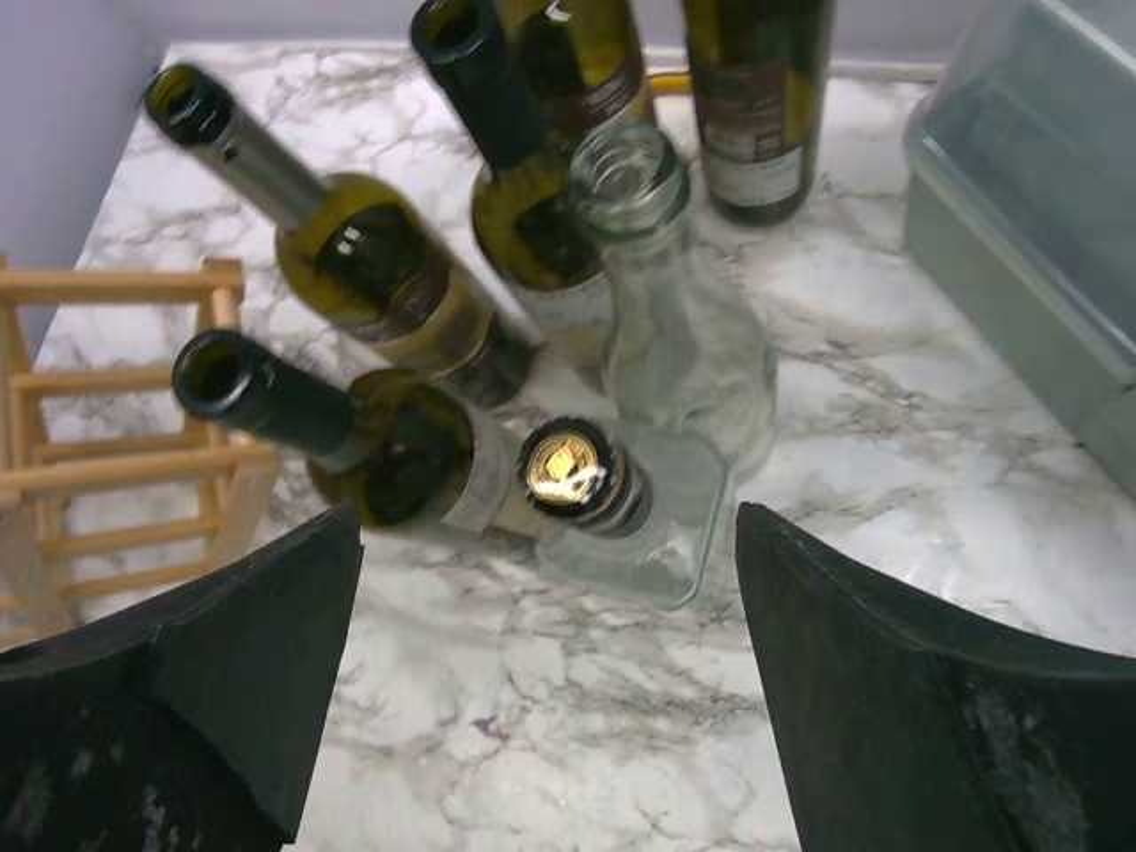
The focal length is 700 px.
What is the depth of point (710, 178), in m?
0.442
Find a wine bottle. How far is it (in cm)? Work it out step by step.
Pixel: (400, 451)
Opposite edges: (328, 501), (401, 370)
Size in pixels = √((401 − 328)² + (501 − 370)²) = 150 px
Physical size ≈ 6.3 cm
Distance from the camera = focal length × physical size ÷ size in pixels = 700 × 6.3 ÷ 150 = 29.4 cm
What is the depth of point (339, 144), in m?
0.599
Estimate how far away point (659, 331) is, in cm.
24.0
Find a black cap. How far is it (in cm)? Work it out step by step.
Pixel: (458, 39)
Opposite edges: (447, 95), (515, 61)
Size in pixels = √((515 − 447)² + (95 − 61)²) = 76 px
Physical size ≈ 2.5 cm
Distance from the camera = focal length × physical size ÷ size in pixels = 700 × 2.5 ÷ 76 = 23.0 cm
